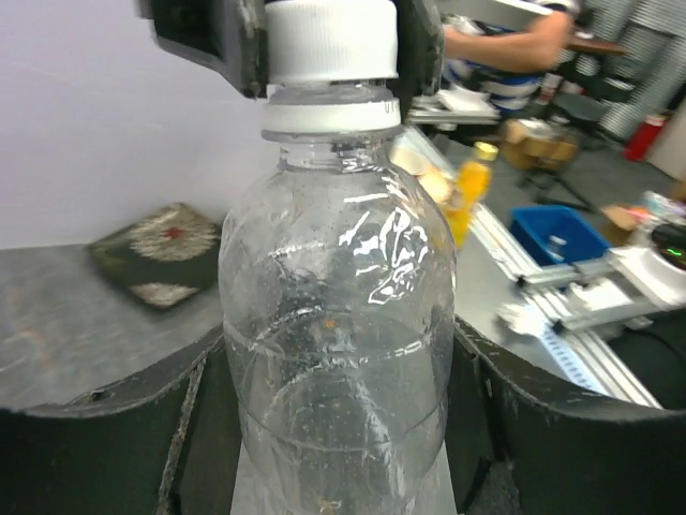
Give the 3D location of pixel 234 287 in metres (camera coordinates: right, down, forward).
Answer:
(-0.025, 0.006, 0.092)

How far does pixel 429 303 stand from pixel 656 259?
0.950 metres

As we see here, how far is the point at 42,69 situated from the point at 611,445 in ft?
2.385

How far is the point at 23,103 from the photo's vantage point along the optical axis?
1.888 ft

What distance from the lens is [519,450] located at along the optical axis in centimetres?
6.8

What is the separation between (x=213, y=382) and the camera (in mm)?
90

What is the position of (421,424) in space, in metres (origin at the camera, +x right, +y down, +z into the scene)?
(0.017, 0.040, 0.100)

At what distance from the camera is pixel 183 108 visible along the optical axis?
2.149ft

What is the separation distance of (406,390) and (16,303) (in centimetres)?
69.7

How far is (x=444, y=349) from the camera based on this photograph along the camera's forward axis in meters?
0.102

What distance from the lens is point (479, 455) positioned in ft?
0.288

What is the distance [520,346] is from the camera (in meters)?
0.708

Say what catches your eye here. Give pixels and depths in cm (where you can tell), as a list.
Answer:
- clear bottle (338, 323)
- orange bottle (468, 197): 77.7 cm

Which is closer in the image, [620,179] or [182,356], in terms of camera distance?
[182,356]

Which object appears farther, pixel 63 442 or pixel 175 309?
pixel 175 309

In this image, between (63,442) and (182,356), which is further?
(182,356)

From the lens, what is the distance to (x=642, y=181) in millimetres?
3196

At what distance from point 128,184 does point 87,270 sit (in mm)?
160
